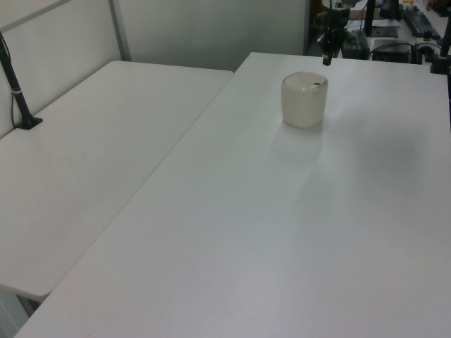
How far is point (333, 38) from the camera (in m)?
1.24
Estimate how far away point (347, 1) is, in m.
1.05
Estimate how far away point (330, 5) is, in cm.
117.0
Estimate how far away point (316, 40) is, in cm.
123.6
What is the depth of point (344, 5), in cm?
115.9
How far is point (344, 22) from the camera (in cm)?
120.2
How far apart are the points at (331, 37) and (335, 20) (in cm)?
5.7
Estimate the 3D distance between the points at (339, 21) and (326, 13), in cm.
4.2
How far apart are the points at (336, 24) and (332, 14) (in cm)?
3.0
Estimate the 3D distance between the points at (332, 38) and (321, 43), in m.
0.04
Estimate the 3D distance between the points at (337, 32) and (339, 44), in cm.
5.0
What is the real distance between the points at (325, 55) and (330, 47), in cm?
3.7
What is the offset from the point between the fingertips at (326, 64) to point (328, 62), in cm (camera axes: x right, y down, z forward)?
0.1, -0.3, -1.6
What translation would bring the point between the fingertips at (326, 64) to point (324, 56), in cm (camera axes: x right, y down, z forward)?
-1.2, -1.8, -2.3
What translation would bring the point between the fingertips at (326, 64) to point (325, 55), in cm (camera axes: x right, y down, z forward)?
-1.0, -1.9, -2.5
